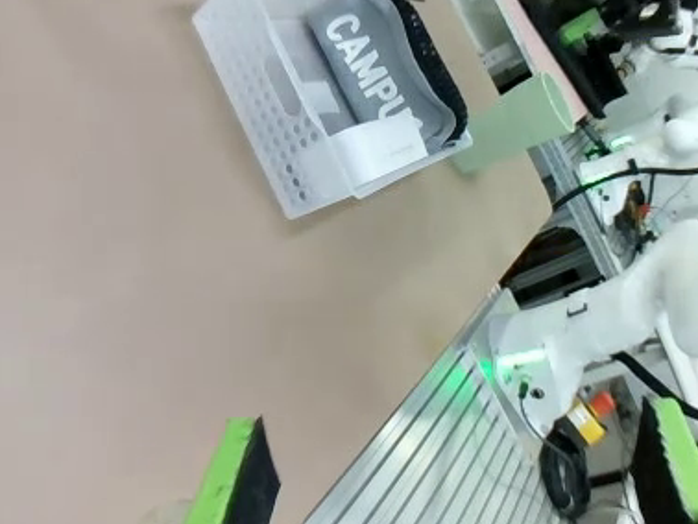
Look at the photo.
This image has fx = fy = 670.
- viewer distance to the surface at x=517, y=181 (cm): 103
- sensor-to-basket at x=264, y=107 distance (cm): 52
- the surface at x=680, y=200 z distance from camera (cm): 282
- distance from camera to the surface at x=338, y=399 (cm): 52
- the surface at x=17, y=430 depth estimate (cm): 31
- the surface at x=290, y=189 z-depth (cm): 53
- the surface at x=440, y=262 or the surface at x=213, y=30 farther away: surface at x=440, y=262
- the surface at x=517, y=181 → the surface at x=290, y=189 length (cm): 59
